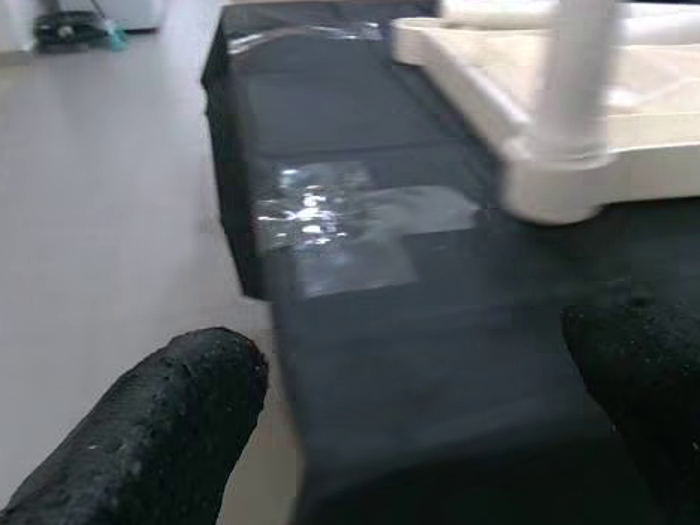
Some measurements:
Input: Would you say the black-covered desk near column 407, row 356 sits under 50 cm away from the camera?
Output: Yes
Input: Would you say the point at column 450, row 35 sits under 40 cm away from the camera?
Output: No
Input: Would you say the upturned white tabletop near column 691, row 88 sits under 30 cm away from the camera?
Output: No
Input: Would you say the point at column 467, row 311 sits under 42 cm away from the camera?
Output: Yes
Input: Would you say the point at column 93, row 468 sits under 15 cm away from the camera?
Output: Yes
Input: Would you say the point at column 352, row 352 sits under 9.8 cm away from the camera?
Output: No
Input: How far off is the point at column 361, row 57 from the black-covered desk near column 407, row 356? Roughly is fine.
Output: 43 cm
